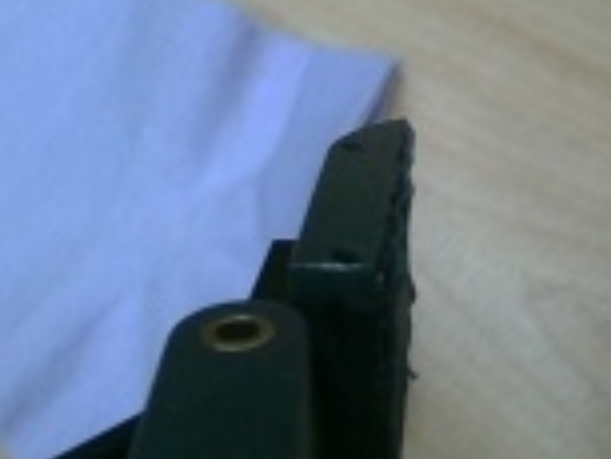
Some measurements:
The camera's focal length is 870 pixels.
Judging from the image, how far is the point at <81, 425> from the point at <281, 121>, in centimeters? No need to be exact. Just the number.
6
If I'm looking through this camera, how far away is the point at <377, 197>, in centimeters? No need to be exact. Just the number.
9
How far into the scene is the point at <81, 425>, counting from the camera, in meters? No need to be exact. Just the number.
0.15
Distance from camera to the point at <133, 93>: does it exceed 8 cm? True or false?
True
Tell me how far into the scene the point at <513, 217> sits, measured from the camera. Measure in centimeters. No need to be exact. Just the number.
15
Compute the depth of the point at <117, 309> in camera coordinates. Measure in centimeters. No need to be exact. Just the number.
16
